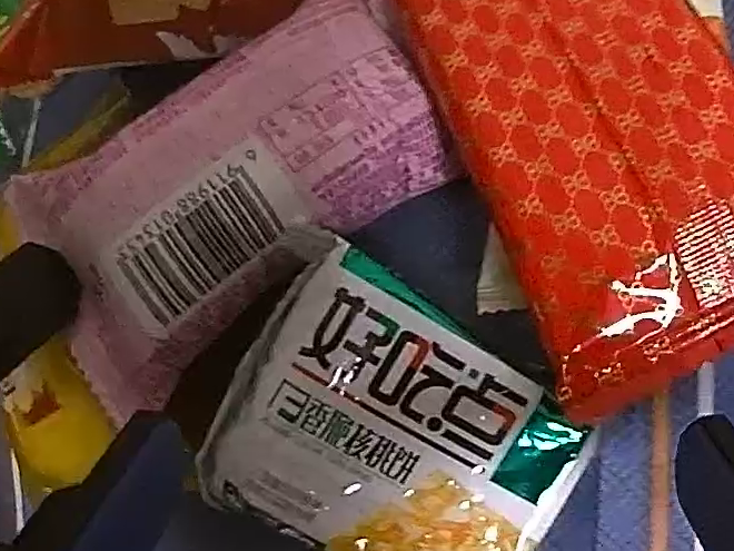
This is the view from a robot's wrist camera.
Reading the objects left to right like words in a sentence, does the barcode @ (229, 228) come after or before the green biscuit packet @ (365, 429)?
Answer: before
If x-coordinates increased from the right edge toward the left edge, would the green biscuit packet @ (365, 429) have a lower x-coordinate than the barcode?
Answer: yes
